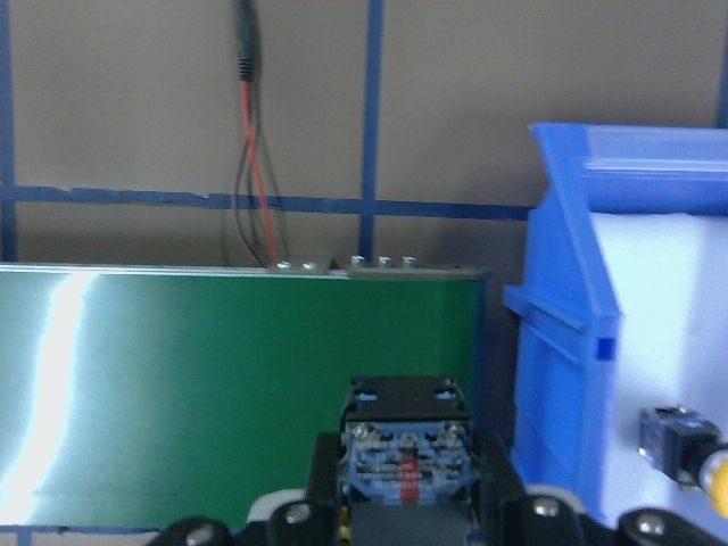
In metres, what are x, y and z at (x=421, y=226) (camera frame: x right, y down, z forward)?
(0.037, -0.031, 0.357)

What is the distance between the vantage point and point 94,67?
0.336m

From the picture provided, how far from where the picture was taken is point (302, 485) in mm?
304

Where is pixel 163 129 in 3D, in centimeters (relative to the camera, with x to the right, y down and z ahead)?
(-13.2, -9.3, 34.3)

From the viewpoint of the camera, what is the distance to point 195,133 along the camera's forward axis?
0.344 metres

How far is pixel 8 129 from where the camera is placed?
0.339 meters

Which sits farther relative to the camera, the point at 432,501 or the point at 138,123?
the point at 138,123

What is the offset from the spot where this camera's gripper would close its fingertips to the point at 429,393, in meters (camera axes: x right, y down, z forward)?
(0.008, -0.020, 0.007)

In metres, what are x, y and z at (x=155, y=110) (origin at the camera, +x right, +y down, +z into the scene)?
(-0.136, -0.105, 0.341)

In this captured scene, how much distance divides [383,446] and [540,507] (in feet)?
0.155

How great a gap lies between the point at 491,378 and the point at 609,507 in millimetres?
115

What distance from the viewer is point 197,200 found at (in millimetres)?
350

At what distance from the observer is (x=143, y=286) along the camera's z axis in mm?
287

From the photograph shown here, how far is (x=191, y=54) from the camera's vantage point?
0.337 m

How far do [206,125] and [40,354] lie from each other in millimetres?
168

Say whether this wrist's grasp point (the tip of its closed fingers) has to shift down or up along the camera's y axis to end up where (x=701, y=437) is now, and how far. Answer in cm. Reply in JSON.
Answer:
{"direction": "down", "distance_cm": 3.9}

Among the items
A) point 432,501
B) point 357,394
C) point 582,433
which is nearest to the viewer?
point 432,501

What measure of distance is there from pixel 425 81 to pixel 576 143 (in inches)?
4.18

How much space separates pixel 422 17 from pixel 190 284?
22.1cm

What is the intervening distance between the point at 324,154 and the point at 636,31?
0.219 m

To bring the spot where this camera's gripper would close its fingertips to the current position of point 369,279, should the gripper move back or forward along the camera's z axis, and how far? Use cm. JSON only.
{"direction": "forward", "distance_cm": 12.9}

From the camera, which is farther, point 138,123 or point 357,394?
point 138,123

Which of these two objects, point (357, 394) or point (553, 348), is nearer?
point (357, 394)

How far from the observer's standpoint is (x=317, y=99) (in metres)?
0.343

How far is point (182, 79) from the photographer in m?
0.339

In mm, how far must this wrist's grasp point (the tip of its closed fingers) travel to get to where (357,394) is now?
25

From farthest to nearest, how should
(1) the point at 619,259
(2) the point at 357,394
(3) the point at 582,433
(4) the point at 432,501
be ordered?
1. (1) the point at 619,259
2. (3) the point at 582,433
3. (2) the point at 357,394
4. (4) the point at 432,501
